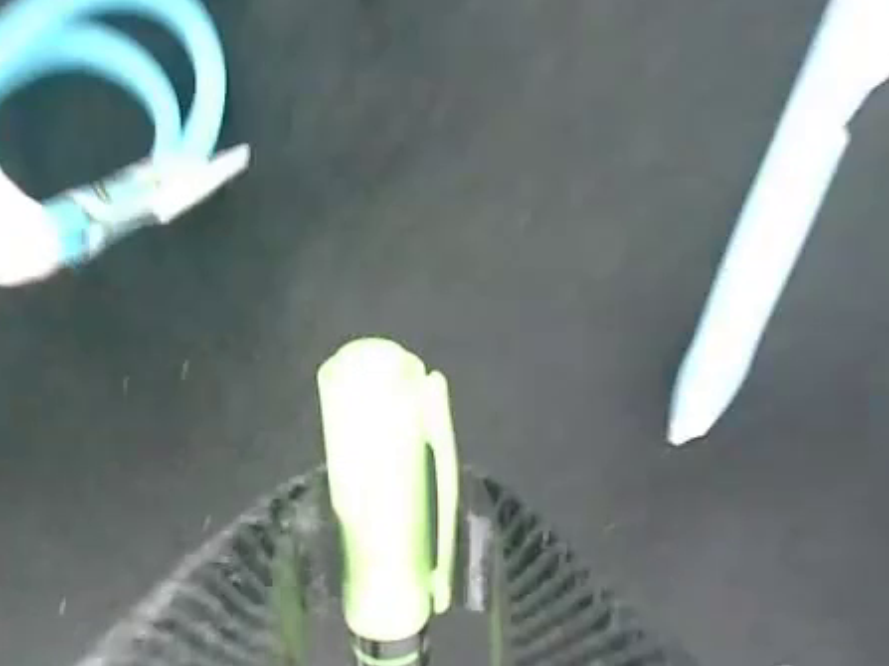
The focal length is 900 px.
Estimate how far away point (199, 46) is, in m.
0.189
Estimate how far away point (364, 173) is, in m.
0.209
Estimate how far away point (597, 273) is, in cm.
21.7
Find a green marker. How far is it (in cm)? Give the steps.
Location: (386, 406)
Edges: (344, 611), (451, 598)
Apparent size = √((451 - 344)² + (611 - 598)²) = 108 px
Real size ≈ 1.5 cm
Distance = focal length · real size / apparent size = 900 · 1.5 / 108 = 12.5 cm
